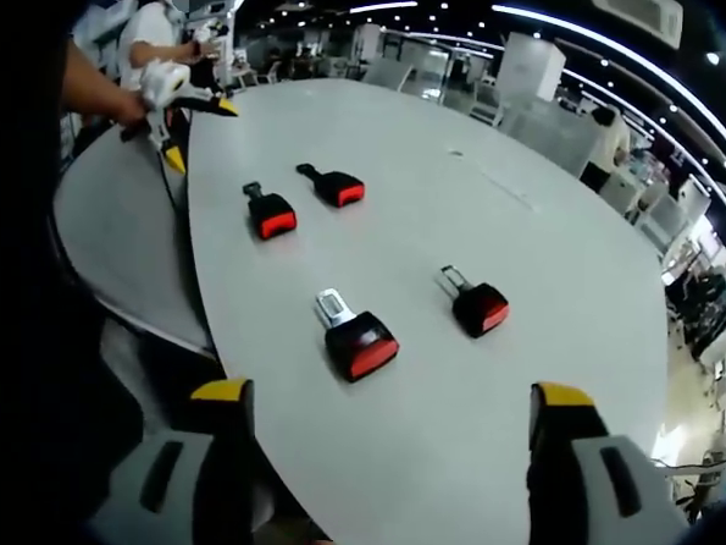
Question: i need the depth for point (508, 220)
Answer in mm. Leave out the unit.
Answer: 390

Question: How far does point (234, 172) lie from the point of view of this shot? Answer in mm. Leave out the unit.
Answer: 411

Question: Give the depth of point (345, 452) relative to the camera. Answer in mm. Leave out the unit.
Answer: 158

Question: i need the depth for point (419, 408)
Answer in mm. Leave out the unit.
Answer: 186

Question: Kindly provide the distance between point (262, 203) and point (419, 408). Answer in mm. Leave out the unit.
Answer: 285

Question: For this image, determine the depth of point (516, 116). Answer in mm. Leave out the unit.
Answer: 860

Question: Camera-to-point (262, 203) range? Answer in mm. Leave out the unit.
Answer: 300

